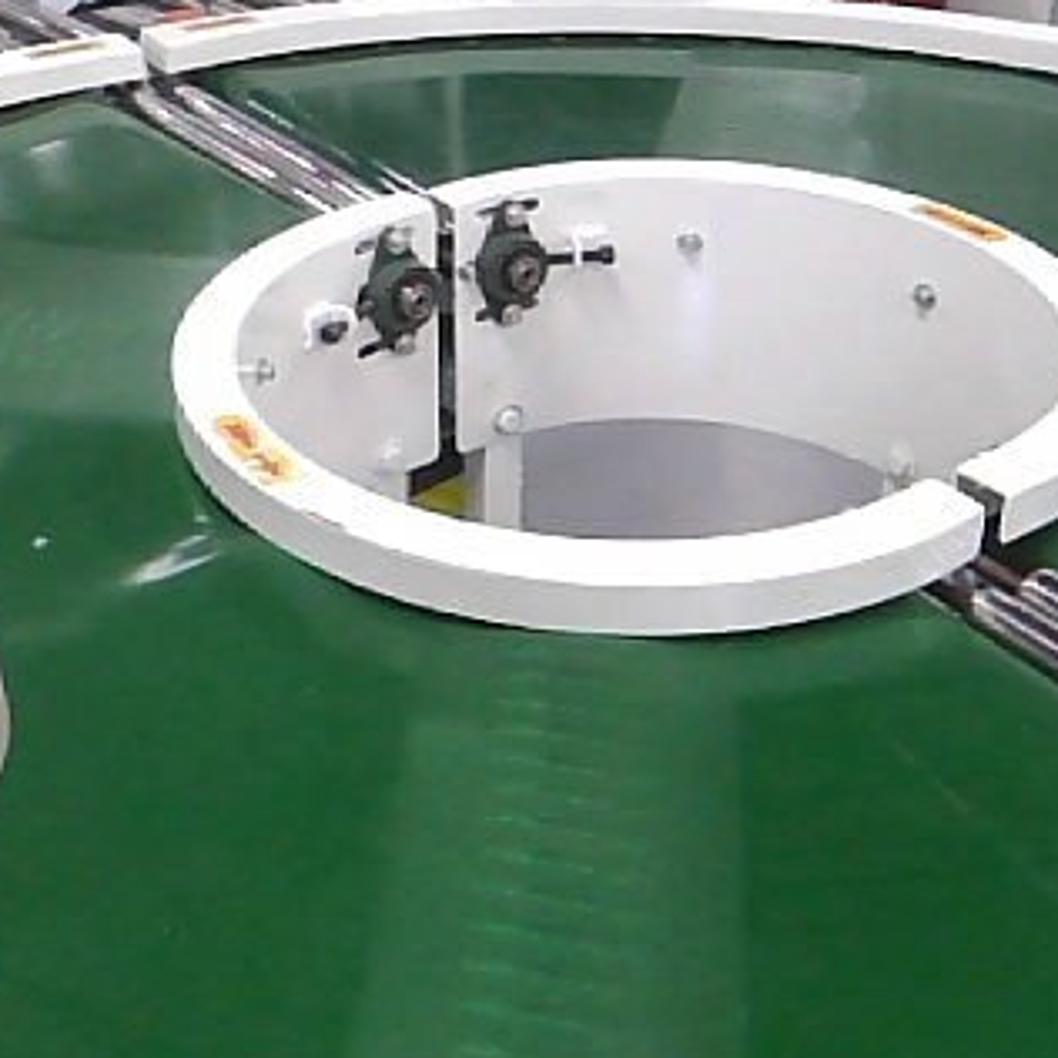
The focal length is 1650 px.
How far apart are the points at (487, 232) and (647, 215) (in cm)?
13.9
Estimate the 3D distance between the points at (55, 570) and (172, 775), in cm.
20.5
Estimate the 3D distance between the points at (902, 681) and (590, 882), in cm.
21.6
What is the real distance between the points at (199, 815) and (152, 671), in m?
0.108
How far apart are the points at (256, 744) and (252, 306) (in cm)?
42.3
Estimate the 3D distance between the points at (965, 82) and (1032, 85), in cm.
6.9
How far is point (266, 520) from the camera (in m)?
0.921
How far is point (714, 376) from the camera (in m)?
1.417
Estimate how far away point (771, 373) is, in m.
1.400
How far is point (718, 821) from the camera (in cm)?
74.1
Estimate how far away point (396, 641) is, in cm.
86.0
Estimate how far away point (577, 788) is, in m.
0.758
